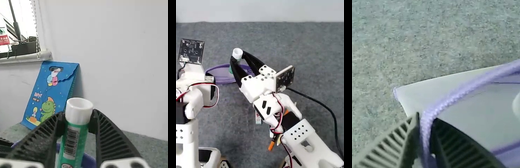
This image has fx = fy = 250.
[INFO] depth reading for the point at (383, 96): 323 millimetres
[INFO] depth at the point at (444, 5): 369 millimetres
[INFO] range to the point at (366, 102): 321 millimetres
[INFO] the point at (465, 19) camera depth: 357 millimetres
